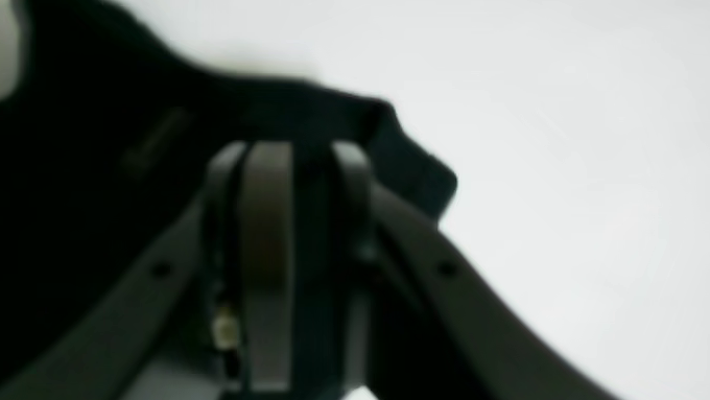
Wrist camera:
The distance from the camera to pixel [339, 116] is twenty-six centimetres.
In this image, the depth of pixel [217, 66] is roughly twenty-six centimetres.
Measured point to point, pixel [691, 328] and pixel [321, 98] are eighteen centimetres apart.
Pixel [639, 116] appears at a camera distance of twenty-nine centimetres.
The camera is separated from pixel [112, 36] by twenty-five centimetres.
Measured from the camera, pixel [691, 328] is twenty-four centimetres away.
